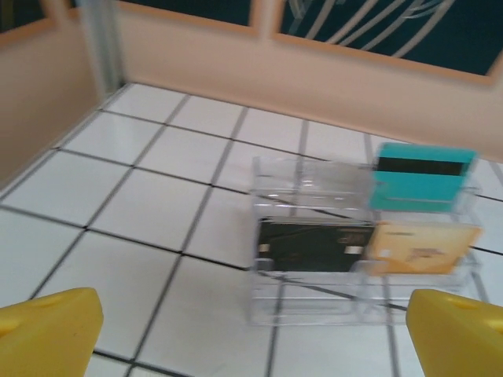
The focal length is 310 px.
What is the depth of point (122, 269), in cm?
27.8
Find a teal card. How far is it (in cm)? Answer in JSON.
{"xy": [420, 177], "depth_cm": 26.5}
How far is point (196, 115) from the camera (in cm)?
47.7
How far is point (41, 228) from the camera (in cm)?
29.8
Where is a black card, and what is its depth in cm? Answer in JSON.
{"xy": [314, 246], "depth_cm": 24.8}
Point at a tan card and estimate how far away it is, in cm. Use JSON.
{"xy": [424, 247], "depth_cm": 25.3}
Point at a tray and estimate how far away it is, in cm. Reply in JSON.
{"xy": [314, 298], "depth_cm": 27.7}
